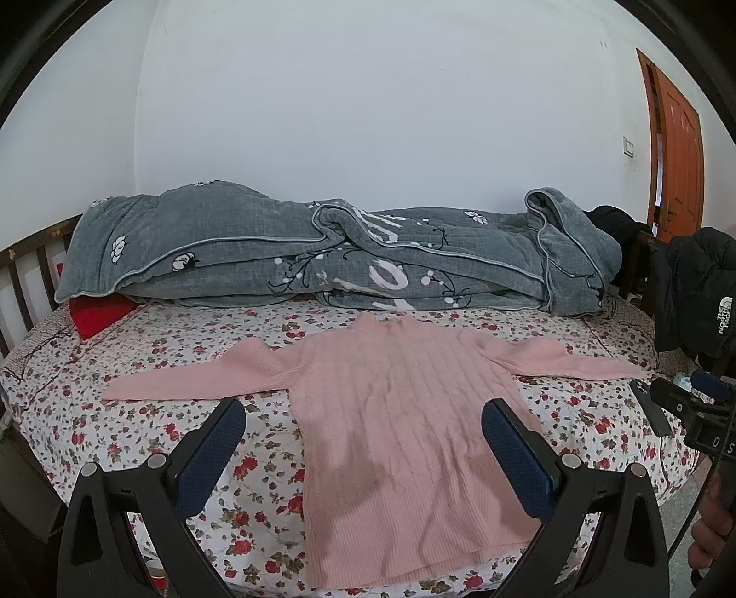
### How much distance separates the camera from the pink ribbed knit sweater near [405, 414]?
Around 37.5 cm

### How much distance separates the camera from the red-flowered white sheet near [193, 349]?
Around 51.0 cm

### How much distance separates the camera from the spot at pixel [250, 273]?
Around 63.4 cm

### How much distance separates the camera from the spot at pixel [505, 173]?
Around 84.7 cm

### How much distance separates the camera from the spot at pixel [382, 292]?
Around 67.3 cm

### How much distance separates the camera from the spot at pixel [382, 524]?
Around 24.5 cm

